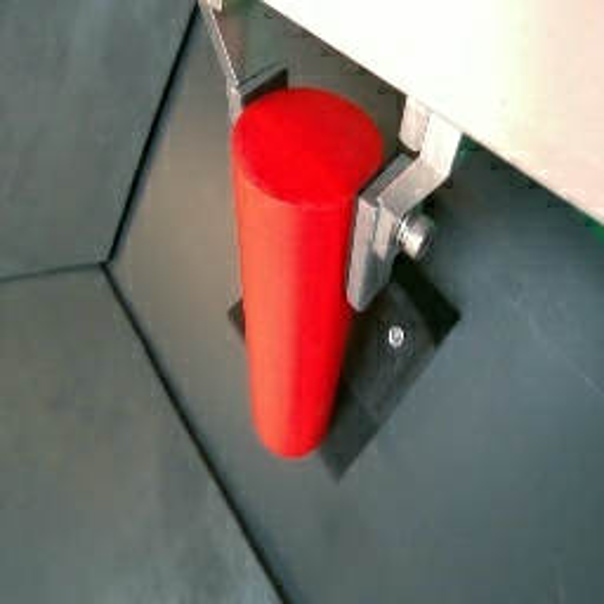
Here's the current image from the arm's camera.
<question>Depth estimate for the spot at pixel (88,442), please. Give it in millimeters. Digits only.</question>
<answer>346</answer>
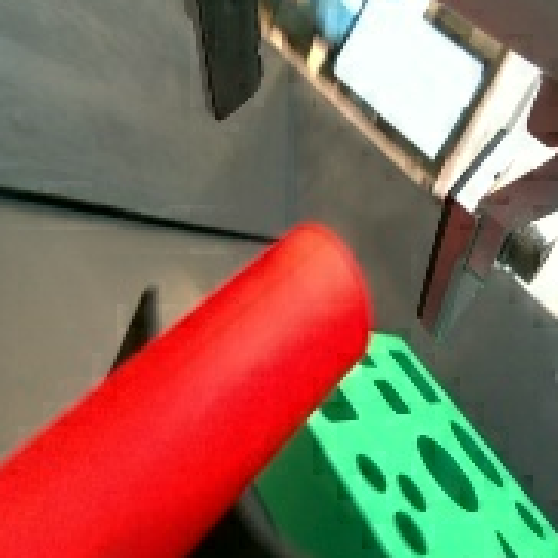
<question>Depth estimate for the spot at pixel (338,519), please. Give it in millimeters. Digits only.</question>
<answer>245</answer>
